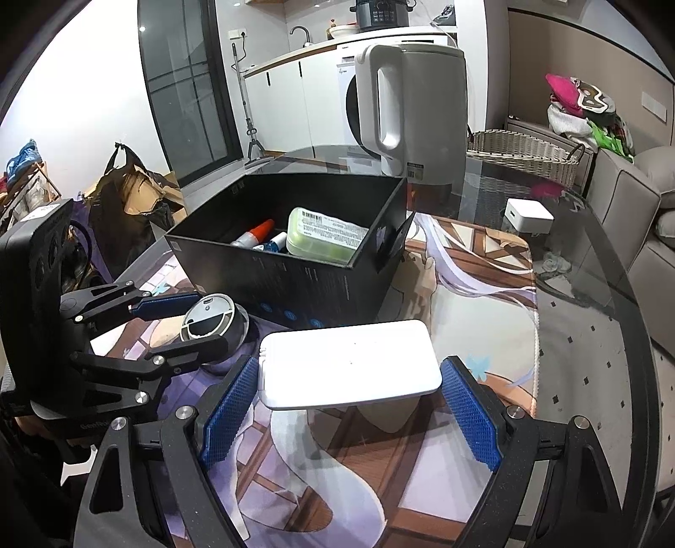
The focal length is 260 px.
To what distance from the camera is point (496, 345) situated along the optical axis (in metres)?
0.161

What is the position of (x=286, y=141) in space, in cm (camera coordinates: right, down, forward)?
(-49.4, -117.4, 172.0)

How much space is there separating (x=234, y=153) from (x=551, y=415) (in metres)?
2.628

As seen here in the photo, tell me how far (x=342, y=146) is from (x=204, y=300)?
527mm

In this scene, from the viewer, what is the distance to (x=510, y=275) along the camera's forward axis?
0.207m

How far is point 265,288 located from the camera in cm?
16.3

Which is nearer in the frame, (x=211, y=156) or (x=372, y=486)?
(x=372, y=486)

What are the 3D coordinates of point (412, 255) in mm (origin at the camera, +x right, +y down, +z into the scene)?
(59, -35, 237)

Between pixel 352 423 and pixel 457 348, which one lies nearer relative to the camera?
pixel 352 423

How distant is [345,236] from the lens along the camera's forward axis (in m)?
0.207

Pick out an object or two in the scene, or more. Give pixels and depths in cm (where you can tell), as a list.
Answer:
- white kettle (414, 110): 28.2 cm
- black box (295, 287): 14.9 cm
- wicker basket (523, 154)
- flat white box (348, 363): 11.6 cm
- orange-capped tube (260, 232): 26.1 cm
- small white cube (530, 215): 24.3 cm

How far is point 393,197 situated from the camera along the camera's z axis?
6.60 inches

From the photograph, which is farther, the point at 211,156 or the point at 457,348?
the point at 211,156

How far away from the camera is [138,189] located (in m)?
0.757

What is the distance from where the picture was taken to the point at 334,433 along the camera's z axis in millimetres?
135

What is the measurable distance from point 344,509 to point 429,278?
0.600 ft

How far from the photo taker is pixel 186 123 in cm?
143.6

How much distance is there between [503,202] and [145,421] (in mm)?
439
